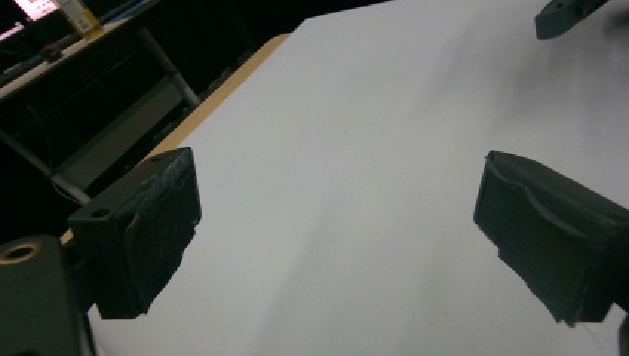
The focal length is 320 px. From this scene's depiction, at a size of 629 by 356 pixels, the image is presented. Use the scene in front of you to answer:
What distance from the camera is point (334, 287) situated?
202 millimetres

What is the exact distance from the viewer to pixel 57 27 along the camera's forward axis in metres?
1.33

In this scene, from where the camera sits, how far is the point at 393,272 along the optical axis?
0.637ft

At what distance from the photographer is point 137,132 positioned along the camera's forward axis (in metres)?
1.66

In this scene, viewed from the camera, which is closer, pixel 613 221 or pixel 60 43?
pixel 613 221

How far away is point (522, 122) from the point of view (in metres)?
0.24

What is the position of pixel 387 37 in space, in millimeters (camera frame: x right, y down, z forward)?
(97, -186, 425)

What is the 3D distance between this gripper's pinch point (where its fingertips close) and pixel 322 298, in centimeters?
11.4

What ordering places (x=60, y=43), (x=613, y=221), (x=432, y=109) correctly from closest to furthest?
(x=613, y=221), (x=432, y=109), (x=60, y=43)

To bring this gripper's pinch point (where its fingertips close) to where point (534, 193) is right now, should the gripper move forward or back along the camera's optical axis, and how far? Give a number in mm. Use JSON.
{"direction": "back", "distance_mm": 37}

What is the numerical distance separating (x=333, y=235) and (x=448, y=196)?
8.3 centimetres

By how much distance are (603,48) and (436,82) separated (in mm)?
128

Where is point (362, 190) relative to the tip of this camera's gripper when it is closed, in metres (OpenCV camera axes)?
(0.028, 0.007, 0.139)

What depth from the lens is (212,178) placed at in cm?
34.1

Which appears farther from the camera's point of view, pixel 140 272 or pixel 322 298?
pixel 322 298

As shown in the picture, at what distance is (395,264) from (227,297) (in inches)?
4.68

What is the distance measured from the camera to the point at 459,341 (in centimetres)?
15.7

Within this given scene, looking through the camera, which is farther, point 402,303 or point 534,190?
point 402,303

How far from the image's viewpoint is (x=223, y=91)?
21.89 inches

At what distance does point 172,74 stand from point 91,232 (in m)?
1.86

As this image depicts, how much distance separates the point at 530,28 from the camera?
319mm

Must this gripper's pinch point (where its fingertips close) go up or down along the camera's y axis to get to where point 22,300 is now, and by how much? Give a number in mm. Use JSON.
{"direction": "down", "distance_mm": 17}

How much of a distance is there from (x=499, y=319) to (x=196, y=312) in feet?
0.62

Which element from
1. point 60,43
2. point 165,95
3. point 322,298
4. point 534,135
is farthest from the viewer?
point 165,95

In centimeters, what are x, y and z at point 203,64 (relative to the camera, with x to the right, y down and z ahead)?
(-78.0, -80.5, 226.5)

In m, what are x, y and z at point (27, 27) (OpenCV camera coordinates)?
(-1.125, -0.592, 1.256)

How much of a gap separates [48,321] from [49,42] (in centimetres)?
175.6
